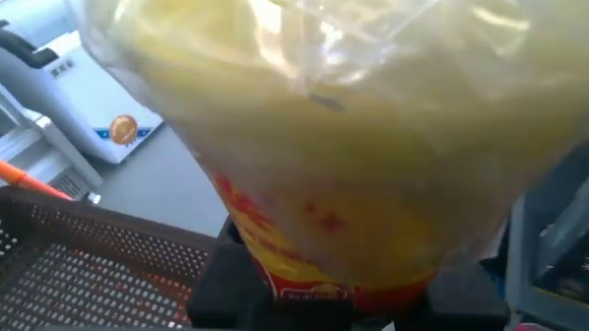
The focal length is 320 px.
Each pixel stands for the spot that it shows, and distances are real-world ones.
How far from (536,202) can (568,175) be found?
0.162 ft

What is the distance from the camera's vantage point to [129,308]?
0.390 meters

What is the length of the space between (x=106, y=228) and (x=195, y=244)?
0.405ft

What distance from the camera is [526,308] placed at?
227 mm

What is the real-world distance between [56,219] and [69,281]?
0.083 m

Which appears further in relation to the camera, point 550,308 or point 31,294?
point 31,294

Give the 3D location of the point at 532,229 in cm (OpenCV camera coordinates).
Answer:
(19.9, 5.3, 26.3)

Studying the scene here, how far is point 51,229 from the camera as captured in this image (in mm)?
440

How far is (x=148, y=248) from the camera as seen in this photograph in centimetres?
38.7

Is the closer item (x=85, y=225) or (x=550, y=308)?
(x=550, y=308)

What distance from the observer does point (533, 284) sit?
9.22 inches

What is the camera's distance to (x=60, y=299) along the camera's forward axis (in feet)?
1.339

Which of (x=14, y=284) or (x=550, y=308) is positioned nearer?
(x=550, y=308)

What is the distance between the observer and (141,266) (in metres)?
0.411

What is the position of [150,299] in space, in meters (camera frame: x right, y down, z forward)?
(-0.175, 0.163, 0.394)

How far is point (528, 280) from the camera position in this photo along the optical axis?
239 mm

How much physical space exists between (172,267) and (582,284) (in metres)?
0.387

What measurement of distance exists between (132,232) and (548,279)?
1.316ft

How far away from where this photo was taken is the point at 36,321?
392 millimetres

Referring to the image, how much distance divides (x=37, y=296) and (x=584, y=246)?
56.7 cm

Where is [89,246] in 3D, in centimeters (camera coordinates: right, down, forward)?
(-27.2, 10.8, 43.1)
